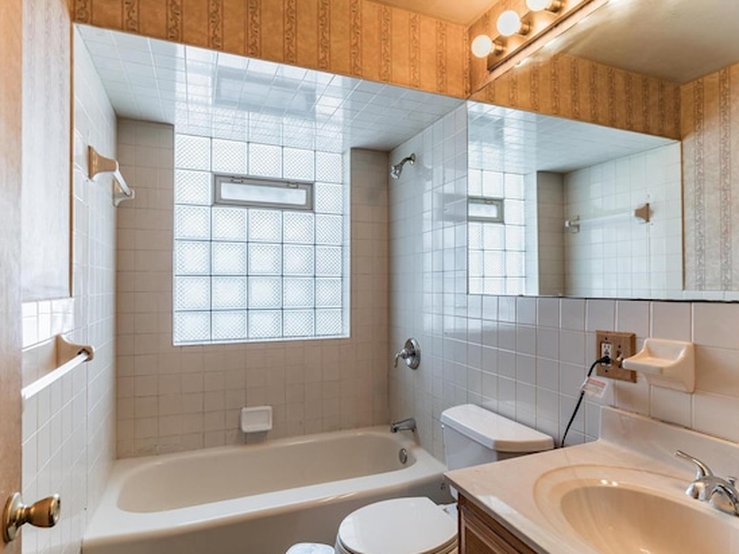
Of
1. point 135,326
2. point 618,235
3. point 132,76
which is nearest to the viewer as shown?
point 618,235

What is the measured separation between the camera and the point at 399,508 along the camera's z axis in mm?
1522

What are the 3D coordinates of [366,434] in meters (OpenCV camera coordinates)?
(-0.02, 0.98, 2.65)

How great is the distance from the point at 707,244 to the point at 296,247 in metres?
2.23

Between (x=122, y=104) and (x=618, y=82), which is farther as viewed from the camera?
(x=122, y=104)

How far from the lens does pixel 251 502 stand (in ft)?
5.94

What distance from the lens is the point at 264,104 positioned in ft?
6.88

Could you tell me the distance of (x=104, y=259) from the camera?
6.69ft

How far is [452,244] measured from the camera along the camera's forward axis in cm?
213

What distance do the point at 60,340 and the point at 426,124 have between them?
189 cm

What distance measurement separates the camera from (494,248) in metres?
1.88

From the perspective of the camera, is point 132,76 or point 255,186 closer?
point 132,76

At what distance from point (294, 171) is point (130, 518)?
79.1 inches

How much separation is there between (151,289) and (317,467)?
4.55ft

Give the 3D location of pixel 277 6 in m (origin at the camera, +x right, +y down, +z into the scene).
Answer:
(-0.35, -1.04, 1.67)

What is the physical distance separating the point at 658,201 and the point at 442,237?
1.15 metres

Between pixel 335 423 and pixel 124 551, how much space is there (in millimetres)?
1274

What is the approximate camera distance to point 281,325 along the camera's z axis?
2.77 metres

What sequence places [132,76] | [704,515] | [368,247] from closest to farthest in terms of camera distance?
[704,515] < [132,76] < [368,247]

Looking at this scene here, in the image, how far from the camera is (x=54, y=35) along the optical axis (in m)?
1.29

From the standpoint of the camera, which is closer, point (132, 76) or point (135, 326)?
point (132, 76)

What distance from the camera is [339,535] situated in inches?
54.1

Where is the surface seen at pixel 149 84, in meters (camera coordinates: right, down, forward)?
(-0.96, -0.84, 1.92)
